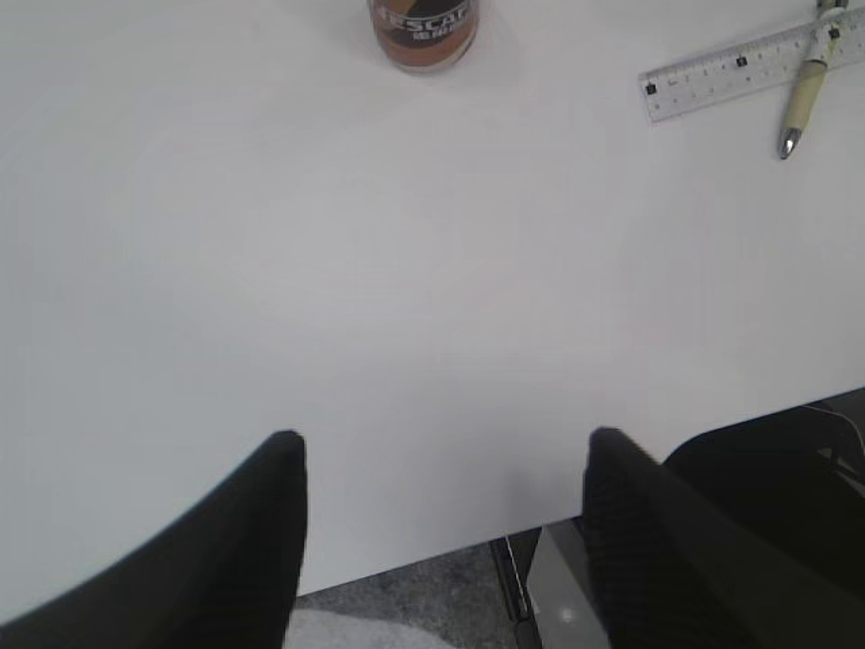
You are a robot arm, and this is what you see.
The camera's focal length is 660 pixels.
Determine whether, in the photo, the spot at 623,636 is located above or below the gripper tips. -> The spot at 623,636 appears below the gripper tips in the photo.
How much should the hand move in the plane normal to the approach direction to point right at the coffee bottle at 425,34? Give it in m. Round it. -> It's 0.01 metres left and 0.08 metres up in the gripper's frame.
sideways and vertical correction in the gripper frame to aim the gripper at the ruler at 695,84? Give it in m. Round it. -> Aligning the claw with the ruler at 695,84 in the gripper's own frame takes 0.14 metres right and 0.05 metres up.
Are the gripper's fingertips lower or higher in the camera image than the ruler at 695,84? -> The gripper's fingertips are lower in the camera image.
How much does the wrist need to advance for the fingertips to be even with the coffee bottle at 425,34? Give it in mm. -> 250 millimetres forward.
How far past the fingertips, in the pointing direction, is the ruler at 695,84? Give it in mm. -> 293 millimetres along the approach axis.
